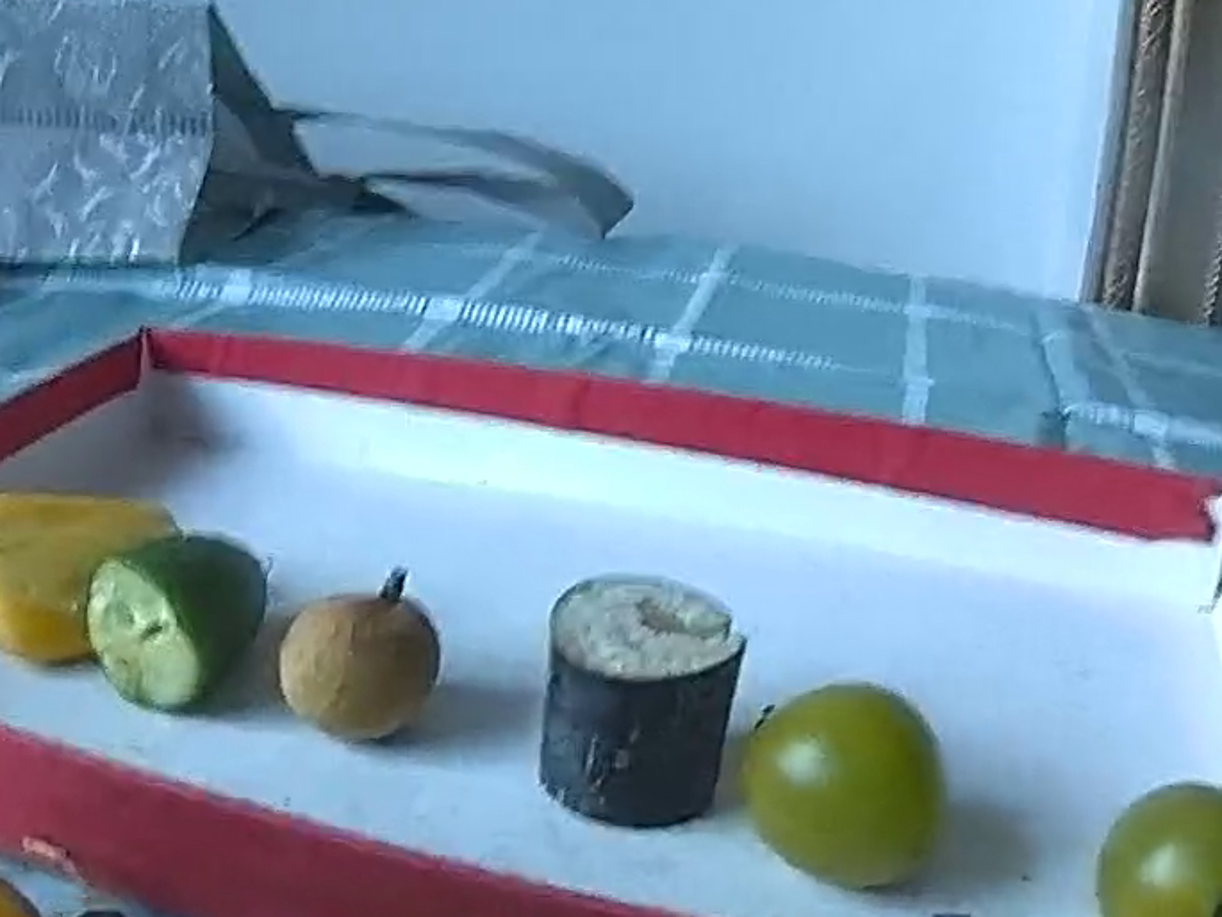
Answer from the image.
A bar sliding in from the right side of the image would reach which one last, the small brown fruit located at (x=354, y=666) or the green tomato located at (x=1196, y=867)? the small brown fruit
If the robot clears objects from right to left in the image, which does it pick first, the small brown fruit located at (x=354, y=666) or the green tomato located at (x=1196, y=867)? the green tomato
